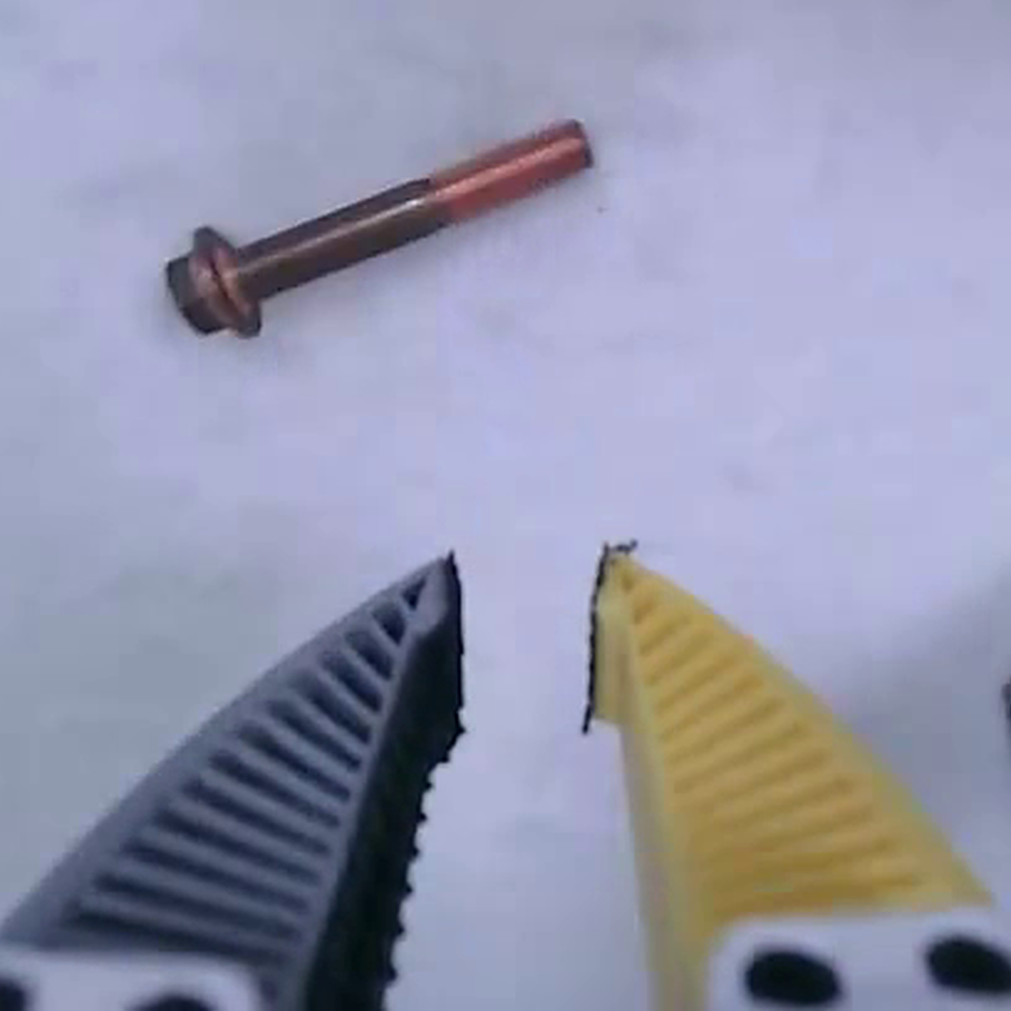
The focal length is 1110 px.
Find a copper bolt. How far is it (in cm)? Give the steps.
Location: (370, 226)
Edge pixels: (171, 298), (555, 185)
Size in pixels = √((555 - 171)² + (298 - 185)²) = 400 px
Physical size ≈ 7.3 cm
Depth = focal length × physical size / size in pixels = 1110 × 7.3 / 400 = 20.3 cm
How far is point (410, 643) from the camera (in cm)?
11.0
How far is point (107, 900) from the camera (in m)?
0.080
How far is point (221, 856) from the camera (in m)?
0.085
